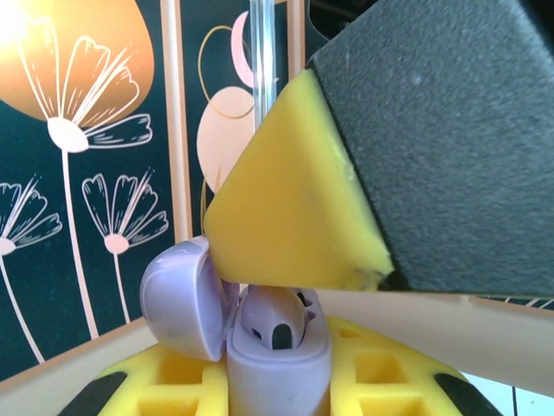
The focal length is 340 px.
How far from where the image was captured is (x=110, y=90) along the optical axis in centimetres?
50.5

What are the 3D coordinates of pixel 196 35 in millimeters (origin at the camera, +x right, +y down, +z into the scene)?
(-149, -328, 638)

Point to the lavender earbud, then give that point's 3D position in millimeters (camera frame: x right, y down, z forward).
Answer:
[270, 315], at (-1, 21, 68)

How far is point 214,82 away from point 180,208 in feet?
0.862

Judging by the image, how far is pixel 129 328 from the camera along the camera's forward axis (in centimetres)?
55.6

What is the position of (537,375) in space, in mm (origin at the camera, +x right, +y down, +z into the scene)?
(455, 288, 590)

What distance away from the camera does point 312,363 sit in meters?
0.062

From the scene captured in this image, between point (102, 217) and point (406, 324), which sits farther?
point (406, 324)

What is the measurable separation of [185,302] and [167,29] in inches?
25.00

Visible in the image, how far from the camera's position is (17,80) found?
1.335 feet

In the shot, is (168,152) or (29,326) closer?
(29,326)

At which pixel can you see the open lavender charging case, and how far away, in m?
[277,377], 0.061 m

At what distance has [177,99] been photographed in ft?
2.001

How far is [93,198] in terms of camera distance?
0.494 meters

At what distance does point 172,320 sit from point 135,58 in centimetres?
57.3

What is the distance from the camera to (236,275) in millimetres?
70

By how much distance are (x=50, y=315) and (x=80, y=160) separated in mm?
212

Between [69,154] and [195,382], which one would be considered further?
[69,154]

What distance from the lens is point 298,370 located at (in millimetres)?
61
